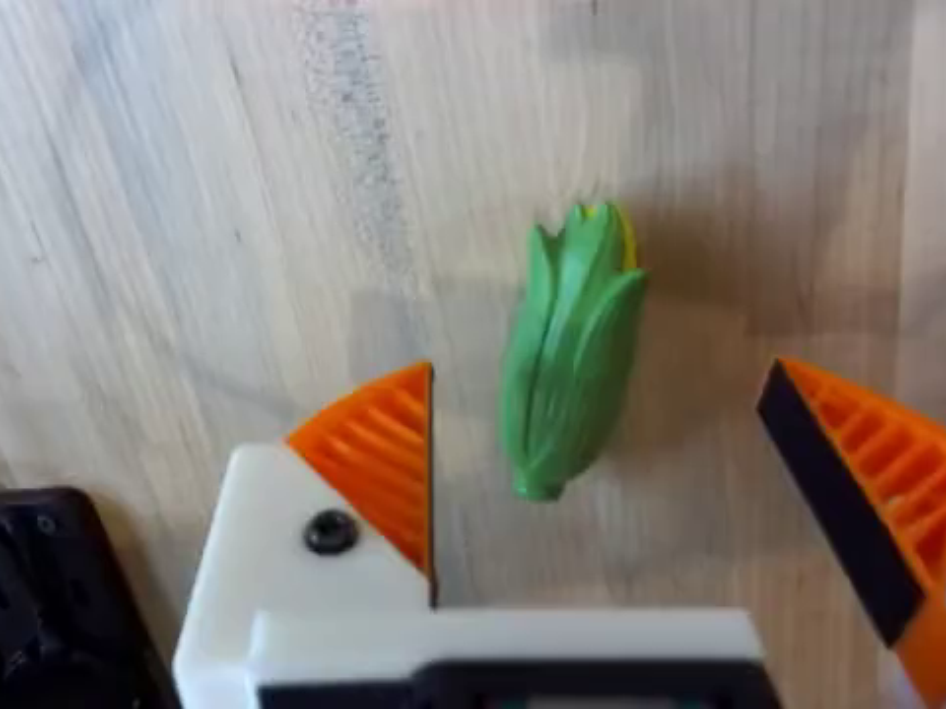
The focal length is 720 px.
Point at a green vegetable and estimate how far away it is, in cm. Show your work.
Position in the image: (570, 351)
Endpoints: (543, 499), (595, 205)
Apparent span = √((595 - 543)² + (499 - 205)²) = 299 px
Real span ≈ 8.9 cm
Distance from the camera = focal length × real span / apparent span = 720 × 8.9 / 299 = 21.4 cm
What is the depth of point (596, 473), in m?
0.245
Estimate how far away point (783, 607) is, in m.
0.252
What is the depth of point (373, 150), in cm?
21.7
